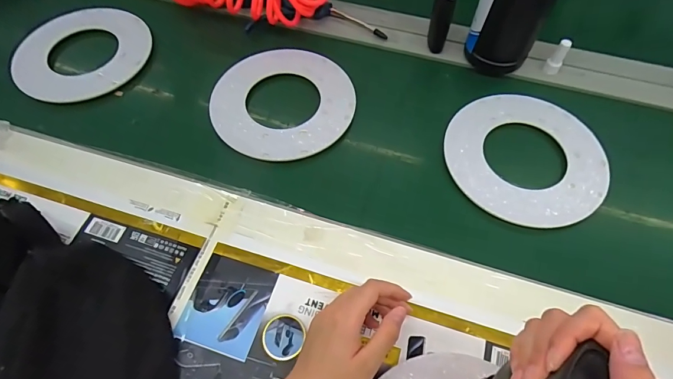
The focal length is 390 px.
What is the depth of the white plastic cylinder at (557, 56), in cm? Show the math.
Edges: (566, 38), (548, 74)
Physical span ≈ 5.6 cm
Apparent span = √((566 − 548)² + (74 − 38)²) = 40 px
Depth = focal length × physical span / apparent span = 390 × 5.6 / 40 = 54.6 cm
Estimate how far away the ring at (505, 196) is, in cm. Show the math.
Edges: (445, 161), (609, 162)
Physical span ≈ 20.5 cm
Apparent span = √((609 − 445)² + (162 − 161)²) = 164 px
Depth = focal length × physical span / apparent span = 390 × 20.5 / 164 = 48.8 cm
